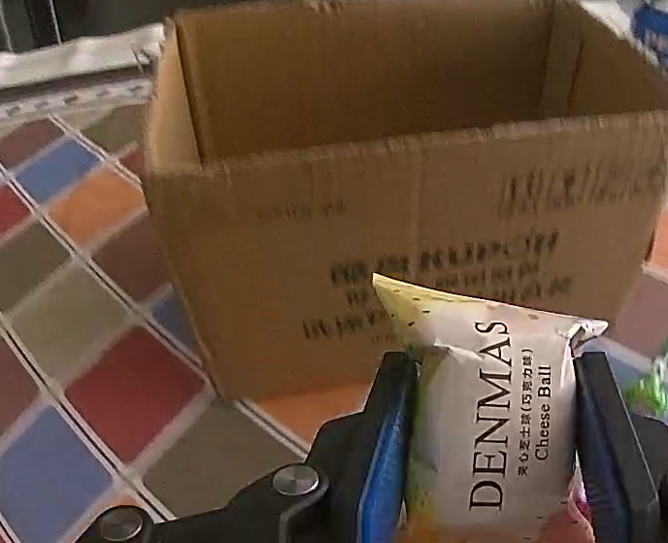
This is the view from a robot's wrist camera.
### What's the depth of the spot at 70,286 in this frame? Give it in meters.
Roughly 0.376 meters.

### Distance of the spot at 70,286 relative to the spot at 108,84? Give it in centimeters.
Roughly 26.8 centimeters.

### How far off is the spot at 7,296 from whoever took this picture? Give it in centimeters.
Roughly 37.2 centimeters.

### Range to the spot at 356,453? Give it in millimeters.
Roughly 96 millimeters.

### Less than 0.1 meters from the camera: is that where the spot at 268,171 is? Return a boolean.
False

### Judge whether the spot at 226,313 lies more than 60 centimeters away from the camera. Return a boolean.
False

